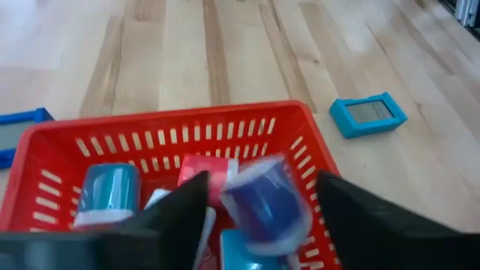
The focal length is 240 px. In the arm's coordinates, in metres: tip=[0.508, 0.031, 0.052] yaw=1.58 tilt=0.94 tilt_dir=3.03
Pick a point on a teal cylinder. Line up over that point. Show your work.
Teal cylinder: at (109, 190)
Going straight down, the gripper lands at: (264, 179)
Offset right in the picture ≈ -0.078 m
Offset up in the picture ≈ 0.004 m
Picture right, in the arm's axes = (cos(yaw), sin(yaw)) = (cos(1.58), sin(1.58)) = (-0.009, 1.000)
Picture up, in the arm's axes = (-sin(yaw), cos(yaw)) = (-1.000, -0.009)
Move = offset right * picture right + offset up * picture up = -0.078 * (-0.009, 1.000) + 0.004 * (-1.000, -0.009) = (-0.003, -0.078) m
Target = tip + move = (0.508, 0.031) + (-0.003, -0.078) = (0.505, -0.047) m
Length of the move = sqrt((-0.003)^2 + (-0.078)^2) = 0.078 m
Lined up already (within 0.02 m)? 0.078 >= 0.02, so no
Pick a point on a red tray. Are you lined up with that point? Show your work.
Red tray: at (61, 151)
Going straight down, the gripper lands at: (264, 179)
Offset right in the picture ≈ -0.103 m
Offset up in the picture ≈ 0.019 m
Picture right, in the arm's axes = (cos(yaw), sin(yaw)) = (cos(1.58), sin(1.58)) = (-0.009, 1.000)
Picture up, in the arm's axes = (-sin(yaw), cos(yaw)) = (-1.000, -0.009)
Move = offset right * picture right + offset up * picture up = -0.103 * (-0.009, 1.000) + 0.019 * (-1.000, -0.009) = (-0.018, -0.103) m
Target = tip + move = (0.508, 0.031) + (-0.018, -0.103) = (0.490, -0.072) m
Length of the move = sqrt((-0.018)^2 + (-0.103)^2) = 0.105 m
Lined up (within 0.02 m)? 0.105 >= 0.02, so no
